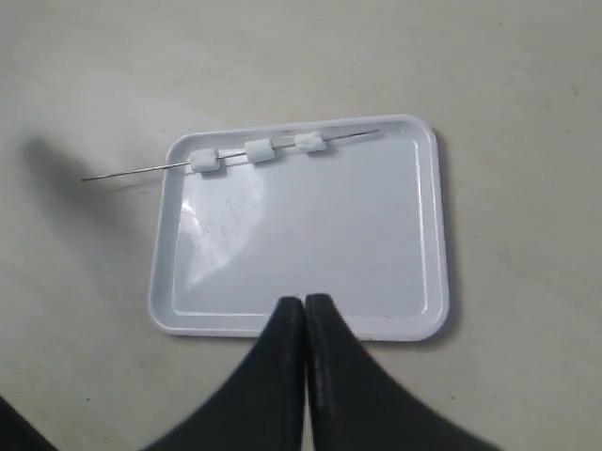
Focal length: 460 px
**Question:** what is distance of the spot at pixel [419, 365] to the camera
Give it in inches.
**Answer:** 14.2 in.

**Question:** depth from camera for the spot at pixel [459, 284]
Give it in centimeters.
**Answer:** 37.2 cm.

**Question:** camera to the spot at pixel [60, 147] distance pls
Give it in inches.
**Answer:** 20.4 in.

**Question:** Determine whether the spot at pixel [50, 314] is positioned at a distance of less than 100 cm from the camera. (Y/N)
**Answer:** Y.

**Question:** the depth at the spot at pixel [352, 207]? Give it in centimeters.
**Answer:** 41.2 cm.

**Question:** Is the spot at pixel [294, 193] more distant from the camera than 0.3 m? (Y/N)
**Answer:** Y.

